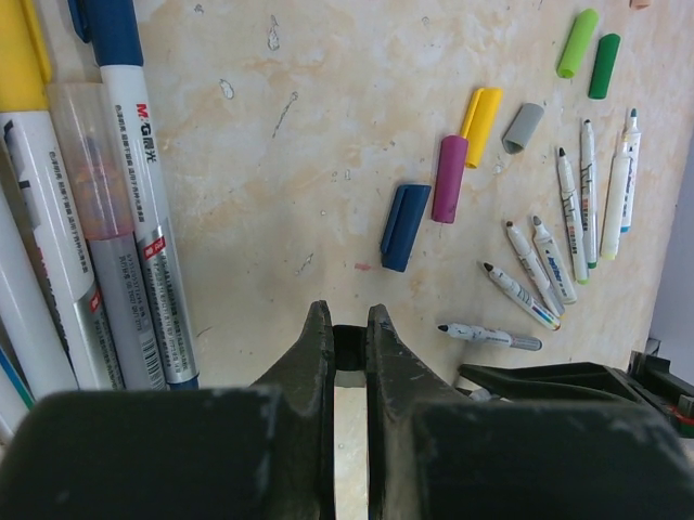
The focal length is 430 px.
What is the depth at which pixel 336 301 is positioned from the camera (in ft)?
0.605

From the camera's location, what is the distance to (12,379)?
0.105m

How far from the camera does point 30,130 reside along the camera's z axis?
9.5 centimetres

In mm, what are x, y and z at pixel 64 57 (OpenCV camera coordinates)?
(-72, -51, 105)

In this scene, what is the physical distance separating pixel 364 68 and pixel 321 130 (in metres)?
0.032

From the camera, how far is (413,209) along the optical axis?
0.623 ft

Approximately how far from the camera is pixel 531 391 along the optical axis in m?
0.217

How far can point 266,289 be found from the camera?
0.159 meters

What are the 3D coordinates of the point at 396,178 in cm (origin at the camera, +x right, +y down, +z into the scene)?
(2.0, -3.7, 19.3)

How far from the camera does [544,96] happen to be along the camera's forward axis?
0.871 feet

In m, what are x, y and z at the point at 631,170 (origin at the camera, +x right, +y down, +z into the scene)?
(0.248, -0.080, 0.373)

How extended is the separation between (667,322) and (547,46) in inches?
21.98

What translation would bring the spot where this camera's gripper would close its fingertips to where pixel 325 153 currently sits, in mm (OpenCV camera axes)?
(-11, -61, 14)

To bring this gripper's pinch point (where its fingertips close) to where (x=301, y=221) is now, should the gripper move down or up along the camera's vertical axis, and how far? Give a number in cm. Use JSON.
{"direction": "up", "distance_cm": 3.4}

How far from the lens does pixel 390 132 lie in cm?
18.4

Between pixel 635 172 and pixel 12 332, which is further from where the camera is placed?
pixel 635 172

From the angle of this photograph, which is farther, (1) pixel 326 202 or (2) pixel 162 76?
(1) pixel 326 202

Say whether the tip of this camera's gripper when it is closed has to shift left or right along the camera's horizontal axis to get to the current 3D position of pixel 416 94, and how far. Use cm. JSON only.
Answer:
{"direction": "right", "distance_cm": 2.8}

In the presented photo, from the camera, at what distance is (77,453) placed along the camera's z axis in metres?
0.032

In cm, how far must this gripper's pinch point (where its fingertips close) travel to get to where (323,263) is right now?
3.4

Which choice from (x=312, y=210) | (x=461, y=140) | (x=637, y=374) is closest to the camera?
(x=312, y=210)

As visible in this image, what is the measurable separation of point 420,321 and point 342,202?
8.7cm

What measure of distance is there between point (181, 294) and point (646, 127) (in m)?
0.457

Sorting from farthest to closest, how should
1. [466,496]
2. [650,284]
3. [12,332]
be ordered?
[650,284] → [12,332] → [466,496]

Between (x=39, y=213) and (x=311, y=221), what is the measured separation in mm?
89

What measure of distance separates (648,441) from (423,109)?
18.3 centimetres
